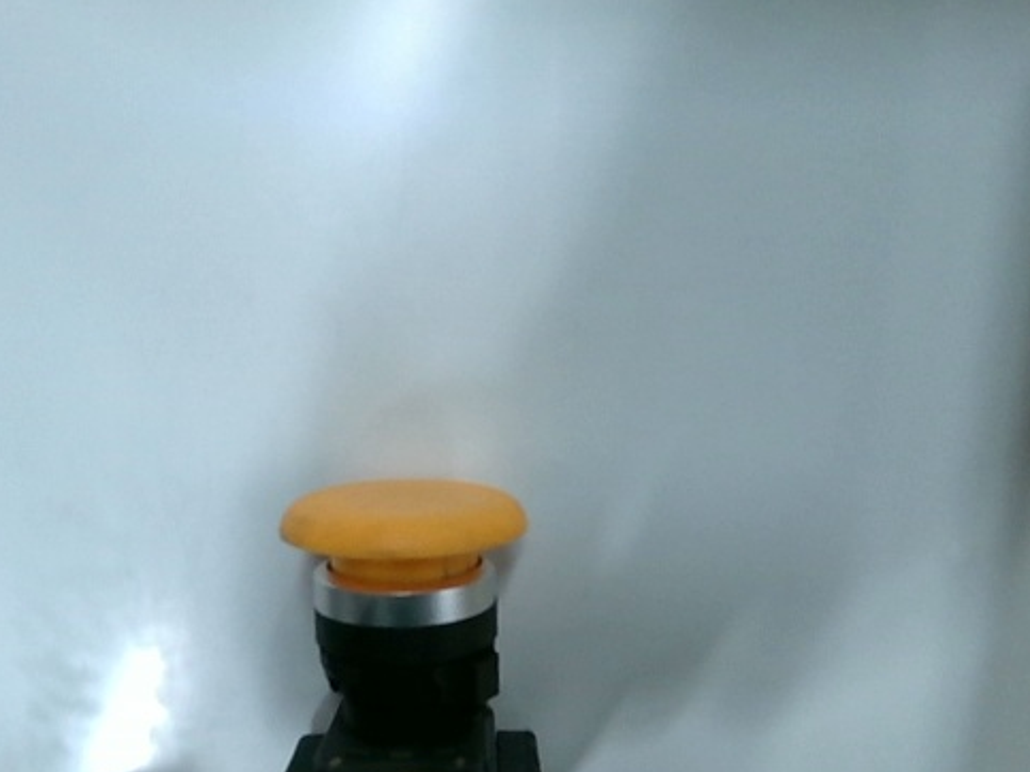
the yellow cap at (391, 536) estimated length:
3.9cm
the yellow cap at (391, 536) distance from lens:
13.0cm
